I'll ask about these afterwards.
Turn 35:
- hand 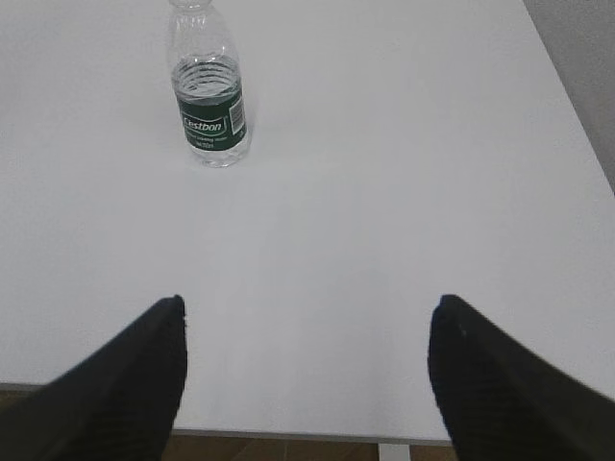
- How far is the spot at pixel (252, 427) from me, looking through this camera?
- 31.3 centimetres
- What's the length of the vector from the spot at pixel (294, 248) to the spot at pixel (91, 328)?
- 16.6 centimetres
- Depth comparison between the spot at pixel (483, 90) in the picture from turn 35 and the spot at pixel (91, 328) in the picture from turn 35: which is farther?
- The spot at pixel (483, 90) in the picture from turn 35
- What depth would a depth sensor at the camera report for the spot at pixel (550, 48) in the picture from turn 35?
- 63.0 centimetres
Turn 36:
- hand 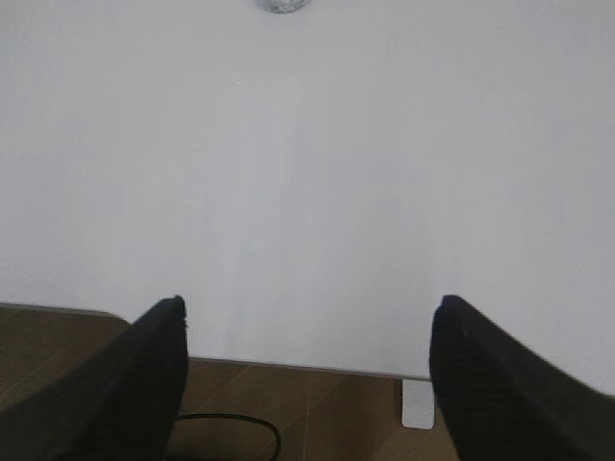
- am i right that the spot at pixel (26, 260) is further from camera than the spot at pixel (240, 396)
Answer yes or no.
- No
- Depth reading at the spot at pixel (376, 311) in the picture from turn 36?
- 32.9 centimetres
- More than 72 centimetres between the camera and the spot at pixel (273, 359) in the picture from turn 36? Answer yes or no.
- No
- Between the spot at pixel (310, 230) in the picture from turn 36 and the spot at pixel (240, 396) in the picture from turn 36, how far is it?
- 87.0 centimetres
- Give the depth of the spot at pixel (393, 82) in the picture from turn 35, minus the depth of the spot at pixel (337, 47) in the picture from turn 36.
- 10.8 centimetres
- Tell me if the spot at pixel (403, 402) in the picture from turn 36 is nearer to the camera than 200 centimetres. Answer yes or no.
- Yes
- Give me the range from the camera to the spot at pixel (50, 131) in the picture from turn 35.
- 48.0 centimetres
